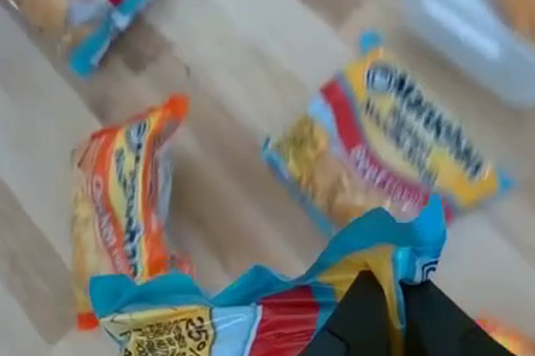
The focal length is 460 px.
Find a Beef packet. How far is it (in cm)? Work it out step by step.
Location: (376, 149)
Edges: (317, 224), (439, 108)
Span in pixels = sqrt((439 - 317)^2 + (224 - 108)^2) = 168 px
Physical span: about 10.6 cm
Distance = focal length * physical span / span in pixels = 460 * 10.6 / 168 = 29.0 cm
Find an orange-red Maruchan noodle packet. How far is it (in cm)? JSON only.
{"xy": [121, 160], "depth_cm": 27.9}
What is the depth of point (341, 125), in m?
0.291
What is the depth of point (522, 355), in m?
0.255
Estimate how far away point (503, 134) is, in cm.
31.1
